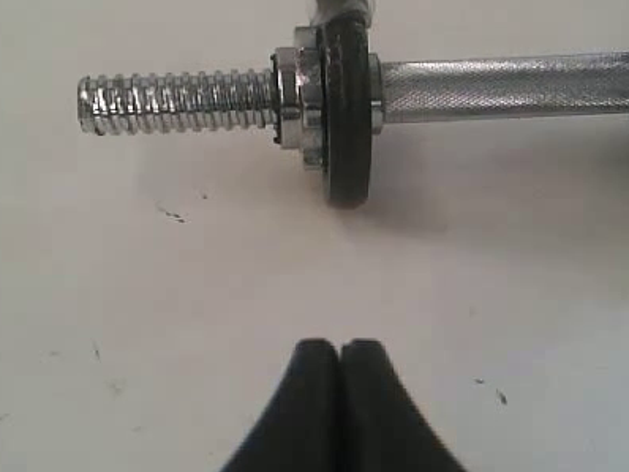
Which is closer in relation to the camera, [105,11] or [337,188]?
[337,188]

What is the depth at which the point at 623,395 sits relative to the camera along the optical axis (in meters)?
0.26

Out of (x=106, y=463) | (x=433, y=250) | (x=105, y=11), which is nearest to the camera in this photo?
(x=106, y=463)

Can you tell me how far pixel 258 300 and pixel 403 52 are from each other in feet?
0.58

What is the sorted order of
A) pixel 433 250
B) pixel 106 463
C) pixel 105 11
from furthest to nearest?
pixel 105 11
pixel 433 250
pixel 106 463

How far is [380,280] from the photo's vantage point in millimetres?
295

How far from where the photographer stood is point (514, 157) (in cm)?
34.5

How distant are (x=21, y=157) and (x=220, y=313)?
0.12 m

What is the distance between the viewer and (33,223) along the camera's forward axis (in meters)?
0.31

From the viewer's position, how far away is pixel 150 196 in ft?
1.06

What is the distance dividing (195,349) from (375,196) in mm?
101

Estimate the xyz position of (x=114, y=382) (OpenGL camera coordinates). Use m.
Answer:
(-0.067, -0.049, -0.266)

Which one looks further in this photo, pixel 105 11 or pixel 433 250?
pixel 105 11

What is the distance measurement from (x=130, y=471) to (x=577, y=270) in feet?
0.58

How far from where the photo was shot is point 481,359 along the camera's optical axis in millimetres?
271

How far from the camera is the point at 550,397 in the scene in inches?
10.29

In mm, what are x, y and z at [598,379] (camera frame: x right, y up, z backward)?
(96, -48, -266)

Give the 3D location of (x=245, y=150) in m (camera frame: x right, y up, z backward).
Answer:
(-0.031, 0.038, -0.345)

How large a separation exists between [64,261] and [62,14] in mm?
182

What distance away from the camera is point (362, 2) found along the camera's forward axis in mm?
268

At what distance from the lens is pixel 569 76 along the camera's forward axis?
0.30 meters

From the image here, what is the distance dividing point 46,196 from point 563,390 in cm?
21.4
